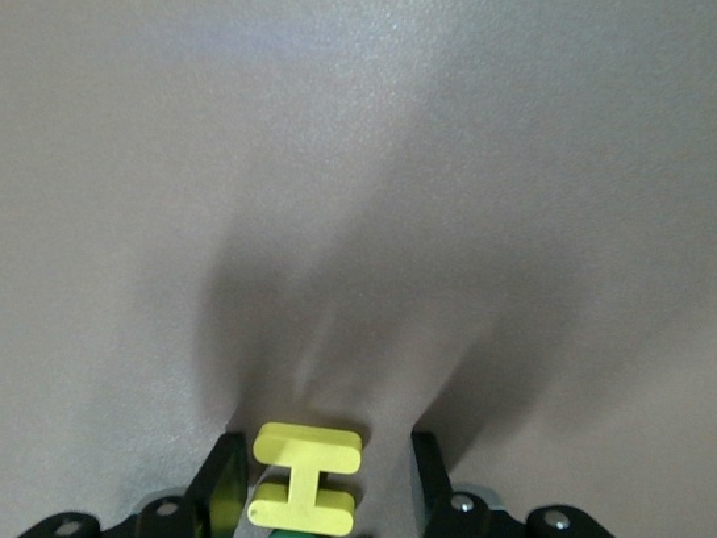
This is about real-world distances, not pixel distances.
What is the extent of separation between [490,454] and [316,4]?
0.452 ft

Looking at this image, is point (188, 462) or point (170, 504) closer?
point (170, 504)

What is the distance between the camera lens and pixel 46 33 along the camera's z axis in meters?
0.138

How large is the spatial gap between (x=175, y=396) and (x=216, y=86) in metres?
0.091

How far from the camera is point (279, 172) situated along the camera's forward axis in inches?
5.59

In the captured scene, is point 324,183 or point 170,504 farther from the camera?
point 324,183

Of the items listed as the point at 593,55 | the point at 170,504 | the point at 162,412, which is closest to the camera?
the point at 170,504

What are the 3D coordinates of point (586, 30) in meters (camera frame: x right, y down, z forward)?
(0.060, -0.063, 0.134)

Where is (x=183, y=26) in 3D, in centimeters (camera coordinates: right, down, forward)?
(-4.7, -6.5, 13.6)

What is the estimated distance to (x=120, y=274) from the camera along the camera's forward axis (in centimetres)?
14.8

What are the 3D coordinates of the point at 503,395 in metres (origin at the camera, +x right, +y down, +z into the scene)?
(0.043, 0.037, 0.150)

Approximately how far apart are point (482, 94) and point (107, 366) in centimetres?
13.4

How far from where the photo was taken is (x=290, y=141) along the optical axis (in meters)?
0.140

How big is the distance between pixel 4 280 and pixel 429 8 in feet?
0.472

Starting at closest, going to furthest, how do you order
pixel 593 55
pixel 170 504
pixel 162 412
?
pixel 170 504
pixel 593 55
pixel 162 412

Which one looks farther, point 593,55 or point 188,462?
point 188,462

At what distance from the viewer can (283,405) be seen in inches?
6.03

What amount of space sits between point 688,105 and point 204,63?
0.131m

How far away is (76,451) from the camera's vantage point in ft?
0.516

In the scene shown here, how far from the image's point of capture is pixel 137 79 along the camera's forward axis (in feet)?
0.456

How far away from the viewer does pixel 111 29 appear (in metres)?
0.137

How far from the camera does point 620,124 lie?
0.137 metres

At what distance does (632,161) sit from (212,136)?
11.6 centimetres
